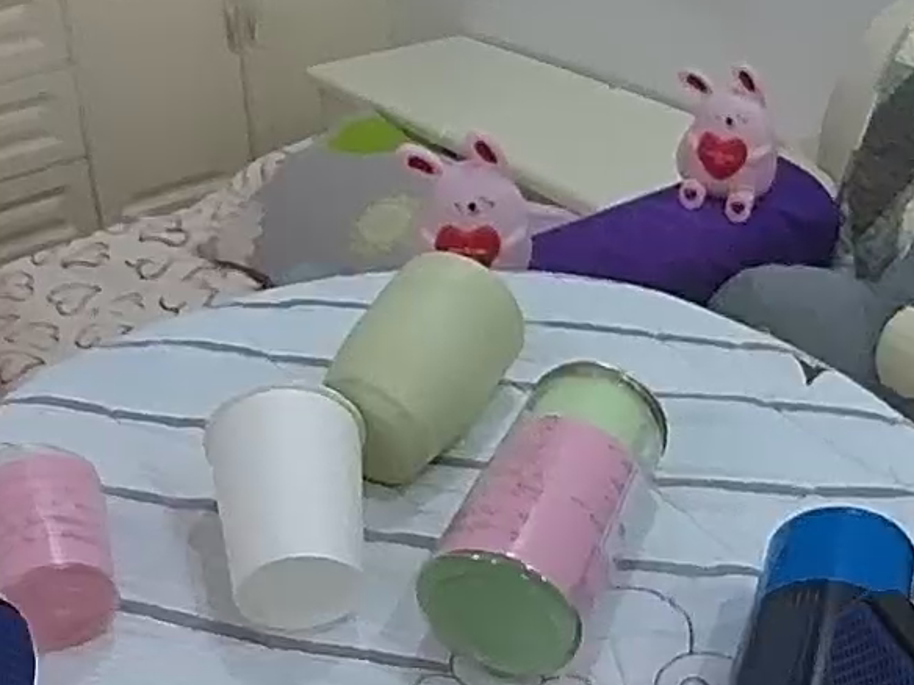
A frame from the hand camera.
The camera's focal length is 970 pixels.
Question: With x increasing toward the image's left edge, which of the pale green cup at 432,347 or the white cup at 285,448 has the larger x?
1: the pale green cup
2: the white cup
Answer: 2

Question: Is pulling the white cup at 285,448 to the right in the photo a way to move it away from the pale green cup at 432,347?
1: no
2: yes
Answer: 1

